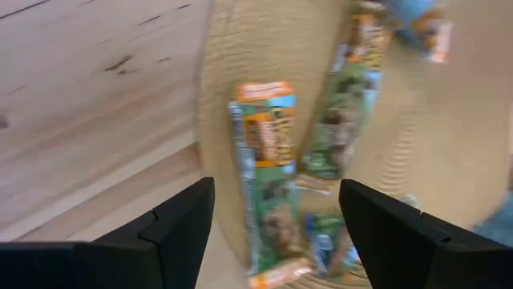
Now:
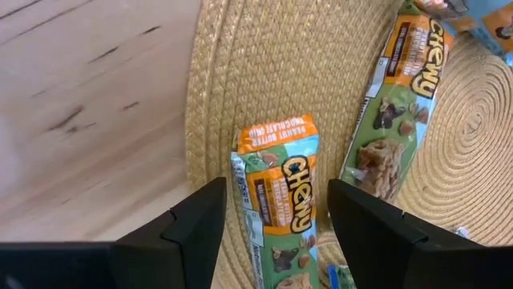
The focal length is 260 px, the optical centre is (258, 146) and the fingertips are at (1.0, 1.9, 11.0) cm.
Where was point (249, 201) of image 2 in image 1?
[243, 139]
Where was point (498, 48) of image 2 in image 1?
[422, 46]
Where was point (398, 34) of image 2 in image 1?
[351, 27]
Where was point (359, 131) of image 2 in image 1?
[326, 96]
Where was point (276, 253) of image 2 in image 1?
[265, 184]
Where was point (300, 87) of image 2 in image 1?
[283, 60]
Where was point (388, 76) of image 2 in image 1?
[347, 56]
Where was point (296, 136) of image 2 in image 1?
[278, 94]
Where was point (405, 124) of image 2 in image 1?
[358, 89]
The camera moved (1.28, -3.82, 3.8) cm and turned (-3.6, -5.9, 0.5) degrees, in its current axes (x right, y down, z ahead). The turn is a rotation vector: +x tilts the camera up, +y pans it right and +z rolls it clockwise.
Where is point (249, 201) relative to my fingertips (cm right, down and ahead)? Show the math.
Same point in image 1: (243, 139)
Lens distortion: small
Without the rotation = (243, 139) rotated by (3.6, 5.9, -0.5) degrees = (270, 123)
Shift in y = 123 - 201 = -78 px
Pixels from centre = 123 - 146 = -23 px
Depth = (focal length × move down - pixels from centre × move ahead) / shift = (260 × (-3.82) - (-23) × 3.8) / (-78) = (-993.2 - (-87.4)) / (-78) = -905.8 / (-78) = 11.6 cm
Right of the camera = (x - centre x) × depth / focal length = (249 - 258) × 11.6 / 260 = -0.4 cm
Down from the camera = (y - centre y) × depth / focal length = (201 - 146) × 11.6 / 260 = 2.5 cm
Offset = (right, down, depth) - fingertips = (-0.4, 2.5, 11.6) - (1.0, 1.9, 11.0) = (-1.4, 0.6, 0.6) cm
Between the fingers? yes
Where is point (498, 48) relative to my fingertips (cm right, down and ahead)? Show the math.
Same point in image 1: (422, 46)
Lens distortion: small
Without the rotation = (422, 46) rotated by (3.6, 5.9, -0.5) degrees = (467, 16)
Shift in y = 16 - 48 = -32 px
Pixels from centre = 16 - 146 = -130 px
Depth = (focal length × move down - pixels from centre × move ahead) / shift = (260 × (-3.82) - (-130) × 3.8) / (-32) = (-993.2 - (-494)) / (-32) = -499.2 / (-32) = 15.6 cm
Right of the camera ≈ 14.6 cm
Down from the camera ≈ -5.9 cm
Offset = (right, down, depth) - fingertips = (14.6, -5.9, 15.6) - (1.0, 1.9, 11.0) = (13.6, -7.8, 4.6) cm
Between the fingers? no
